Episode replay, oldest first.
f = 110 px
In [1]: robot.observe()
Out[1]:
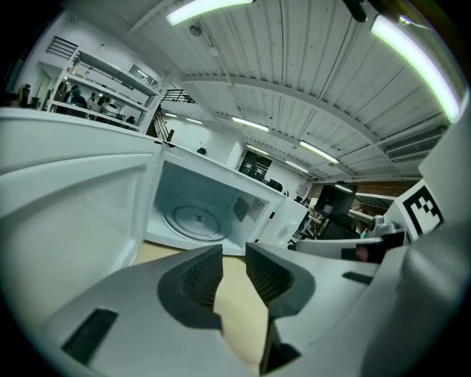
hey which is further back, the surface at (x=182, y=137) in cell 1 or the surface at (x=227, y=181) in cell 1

The surface at (x=182, y=137) in cell 1

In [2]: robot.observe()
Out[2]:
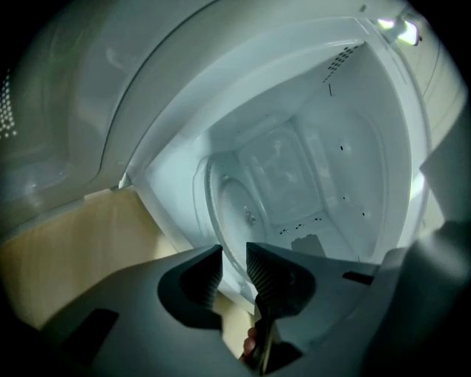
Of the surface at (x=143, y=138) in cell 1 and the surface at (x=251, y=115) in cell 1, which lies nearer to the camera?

The surface at (x=143, y=138) in cell 1

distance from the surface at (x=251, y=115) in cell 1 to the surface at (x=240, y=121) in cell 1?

0.54 m

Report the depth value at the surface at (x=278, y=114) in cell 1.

2.60 m

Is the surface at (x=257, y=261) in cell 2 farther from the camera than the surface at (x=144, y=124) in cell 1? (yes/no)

No

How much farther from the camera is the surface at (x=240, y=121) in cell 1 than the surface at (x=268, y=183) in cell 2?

2.85 m

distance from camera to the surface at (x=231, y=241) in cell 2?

0.14 m

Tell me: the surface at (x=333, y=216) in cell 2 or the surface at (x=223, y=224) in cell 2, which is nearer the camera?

The surface at (x=223, y=224) in cell 2

